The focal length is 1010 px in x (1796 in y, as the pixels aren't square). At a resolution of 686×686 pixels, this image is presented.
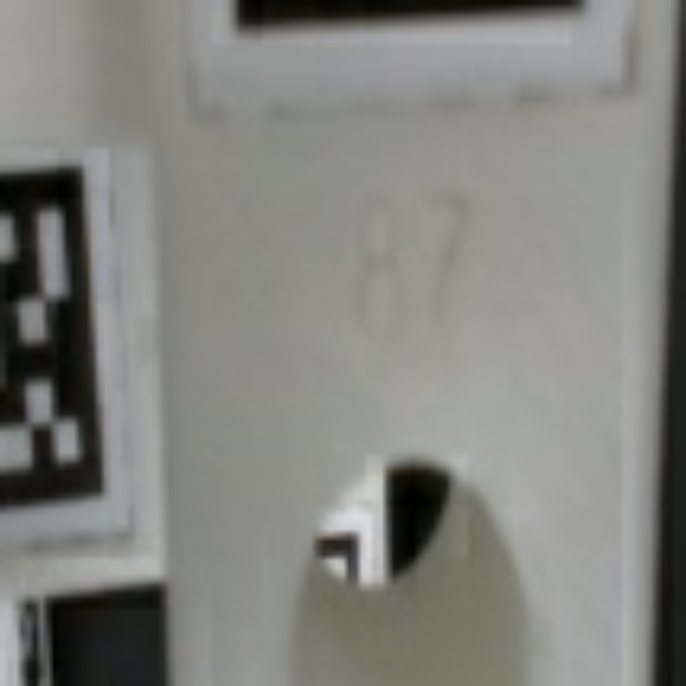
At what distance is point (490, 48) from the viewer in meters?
0.063

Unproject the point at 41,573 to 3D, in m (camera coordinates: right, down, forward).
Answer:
(-0.032, 0.014, 0.108)

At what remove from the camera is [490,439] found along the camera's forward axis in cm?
6.6

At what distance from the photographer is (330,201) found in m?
0.063

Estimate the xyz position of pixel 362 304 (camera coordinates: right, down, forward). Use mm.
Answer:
(1, -1, 64)

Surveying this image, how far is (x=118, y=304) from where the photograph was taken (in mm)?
105

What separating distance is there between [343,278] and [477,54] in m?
0.011

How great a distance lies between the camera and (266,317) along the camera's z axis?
0.064 meters

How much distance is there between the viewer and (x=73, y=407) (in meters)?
0.106

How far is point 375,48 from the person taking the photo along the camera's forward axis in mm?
62

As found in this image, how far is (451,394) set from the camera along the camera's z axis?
0.214ft

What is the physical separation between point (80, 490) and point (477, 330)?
0.057 metres

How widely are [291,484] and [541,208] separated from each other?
0.73 inches

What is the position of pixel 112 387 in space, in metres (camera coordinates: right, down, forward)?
(-0.024, 0.003, 0.106)

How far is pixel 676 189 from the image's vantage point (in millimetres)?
213

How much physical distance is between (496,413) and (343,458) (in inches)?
0.40
